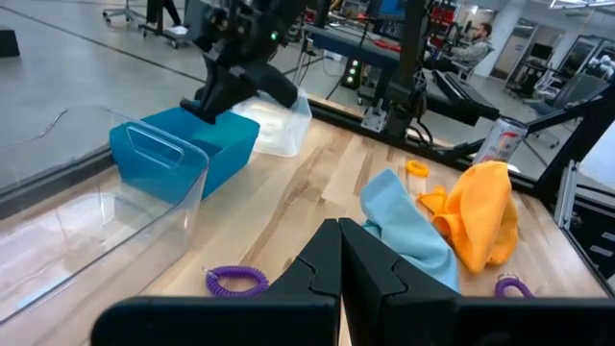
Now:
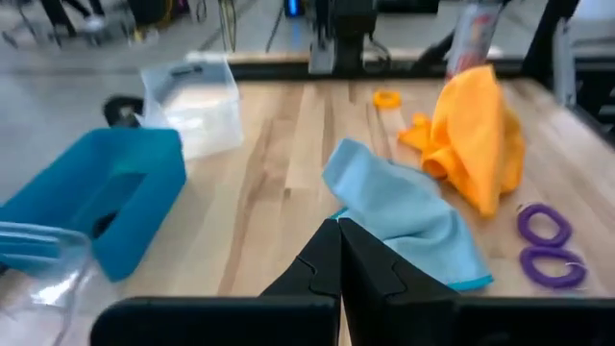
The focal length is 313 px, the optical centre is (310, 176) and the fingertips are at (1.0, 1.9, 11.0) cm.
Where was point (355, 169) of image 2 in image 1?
[387, 194]
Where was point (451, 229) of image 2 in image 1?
[444, 262]
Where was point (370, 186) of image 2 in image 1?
[394, 209]
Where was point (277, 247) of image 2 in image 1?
[305, 232]
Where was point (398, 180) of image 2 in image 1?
[416, 213]
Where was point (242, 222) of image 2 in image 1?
[283, 206]
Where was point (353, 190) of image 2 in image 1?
[380, 209]
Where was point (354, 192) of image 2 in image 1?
[380, 210]
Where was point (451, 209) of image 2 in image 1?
[448, 248]
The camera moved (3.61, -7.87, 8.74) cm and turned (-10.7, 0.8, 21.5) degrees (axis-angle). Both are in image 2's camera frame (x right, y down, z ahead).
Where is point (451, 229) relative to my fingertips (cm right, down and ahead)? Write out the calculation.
Match in image 1: (444, 262)
Lens distortion: small
Corrected for the turn = (444, 262) rotated by (10.7, -0.8, -21.5) degrees = (448, 150)
Disparity in y = 150 - 229 = -79 px
Pixels from centre = 150 - 176 = -26 px
Depth = (focal length × move down - pixels from centre × move ahead) / disparity = (313 × (-7.87) - (-26) × 8.74) / (-79) = (-2463.31 - (-227.24)) / (-79) = -2236.07 / (-79) = 28.3 cm
Right of the camera = (x - centre x) × depth / focal length = (451 - 310) × 28.3 / 313 = 12.7 cm
Down from the camera = (y - centre y) × depth / focal length = (229 - 176) × 28.3 / 313 = 4.8 cm
From the fingertips = (right, down, depth) - fingertips = (12.7, 4.8, 28.3) - (1.0, 1.9, 11.0) = (11.7, 2.9, 17.3) cm
Between the fingers? no
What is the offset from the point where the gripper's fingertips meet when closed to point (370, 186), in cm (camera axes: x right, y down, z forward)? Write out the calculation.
Match in image 1: (394, 209)
Lens distortion: small
Corrected for the turn = (394, 209) rotated by (10.7, -0.8, -21.5) degrees = (385, 119)
Disparity in y = 119 - 186 = -67 px
Pixels from centre = 119 - 176 = -57 px
Depth = (focal length × move down - pixels from centre × move ahead) / disparity = (313 × (-7.87) - (-57) × 8.74) / (-67) = (-2463.31 - (-498.18)) / (-67) = -1965.13 / (-67) = 29.3 cm
Right of the camera = (x - centre x) × depth / focal length = (370 - 310) × 29.3 / 313 = 5.6 cm
Down from the camera = (y - centre y) × depth / focal length = (186 - 176) × 29.3 / 313 = 0.9 cm
From the fingertips = (right, down, depth) - fingertips = (5.6, 0.9, 29.3) - (1.0, 1.9, 11.0) = (4.6, -1.0, 18.3) cm
Between the fingers? no
